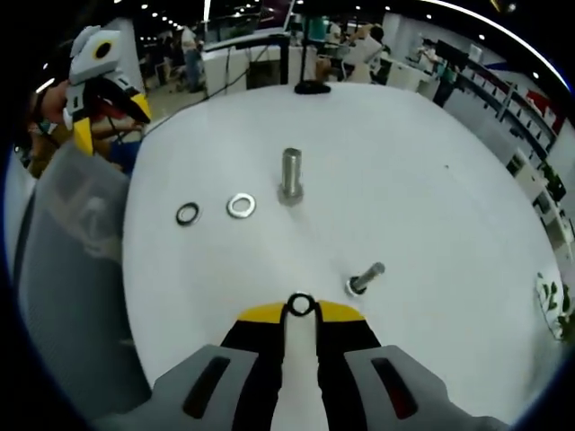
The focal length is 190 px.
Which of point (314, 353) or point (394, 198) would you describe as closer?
point (314, 353)

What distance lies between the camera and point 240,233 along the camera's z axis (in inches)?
7.93

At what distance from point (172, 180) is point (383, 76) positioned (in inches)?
134.81

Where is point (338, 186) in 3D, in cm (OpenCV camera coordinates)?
(5.8, -4.4, 24.5)

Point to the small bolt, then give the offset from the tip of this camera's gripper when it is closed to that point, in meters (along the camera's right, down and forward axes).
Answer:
[367, 279], offset (0.053, -0.015, 0.010)

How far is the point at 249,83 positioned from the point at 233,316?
2253 mm

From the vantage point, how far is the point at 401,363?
1.73 inches

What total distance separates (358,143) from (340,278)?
24.4 cm

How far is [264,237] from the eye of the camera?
199mm

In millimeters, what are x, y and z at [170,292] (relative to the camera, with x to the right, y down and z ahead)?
(-129, 76, 158)

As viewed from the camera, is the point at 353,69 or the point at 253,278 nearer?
the point at 253,278

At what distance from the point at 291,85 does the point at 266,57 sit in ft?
5.196

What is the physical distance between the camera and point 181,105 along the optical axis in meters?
2.213

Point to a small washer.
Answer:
(301,306)

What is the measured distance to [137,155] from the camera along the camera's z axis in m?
0.289

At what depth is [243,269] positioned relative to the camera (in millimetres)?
179

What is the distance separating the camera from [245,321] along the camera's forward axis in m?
0.078

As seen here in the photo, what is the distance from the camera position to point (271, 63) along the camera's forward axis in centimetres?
162.5

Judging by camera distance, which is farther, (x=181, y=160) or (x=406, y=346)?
(x=181, y=160)
